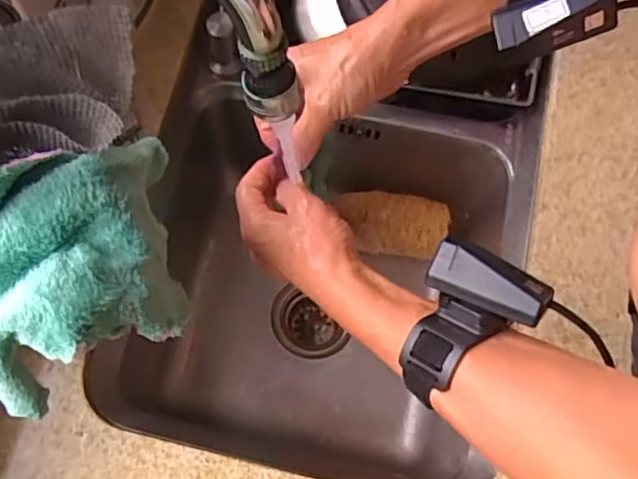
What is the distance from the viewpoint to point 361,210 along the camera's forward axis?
0.751 m

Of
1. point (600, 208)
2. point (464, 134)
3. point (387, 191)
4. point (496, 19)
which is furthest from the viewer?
point (387, 191)

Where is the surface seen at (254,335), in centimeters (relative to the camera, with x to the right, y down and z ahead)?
(-8.3, 12.3, 77.6)

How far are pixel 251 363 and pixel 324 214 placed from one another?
36.3 centimetres

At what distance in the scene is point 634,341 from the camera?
0.527 metres

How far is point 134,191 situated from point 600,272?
0.435 m

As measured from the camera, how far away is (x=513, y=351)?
0.355 metres

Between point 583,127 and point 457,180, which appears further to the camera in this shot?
point 457,180

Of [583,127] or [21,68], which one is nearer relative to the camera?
[21,68]

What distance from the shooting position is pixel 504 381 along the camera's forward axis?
0.342m

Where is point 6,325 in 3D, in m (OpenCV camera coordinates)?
(-0.165, 0.045, 0.308)

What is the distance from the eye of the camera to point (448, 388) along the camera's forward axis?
1.178 feet

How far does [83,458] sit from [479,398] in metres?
0.345

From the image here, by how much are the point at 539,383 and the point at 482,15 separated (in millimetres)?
248

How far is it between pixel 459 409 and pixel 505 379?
3.2 centimetres

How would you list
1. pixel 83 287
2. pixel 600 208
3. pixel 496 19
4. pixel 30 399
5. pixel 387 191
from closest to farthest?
pixel 83 287, pixel 30 399, pixel 496 19, pixel 600 208, pixel 387 191

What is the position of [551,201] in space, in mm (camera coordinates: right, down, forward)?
(220, -35, 606)

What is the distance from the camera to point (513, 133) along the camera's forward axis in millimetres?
683

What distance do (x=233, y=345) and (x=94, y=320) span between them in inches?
17.80

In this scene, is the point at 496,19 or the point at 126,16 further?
the point at 496,19

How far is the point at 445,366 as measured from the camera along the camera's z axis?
1.173 ft

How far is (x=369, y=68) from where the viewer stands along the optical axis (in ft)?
1.465

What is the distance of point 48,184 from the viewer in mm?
325
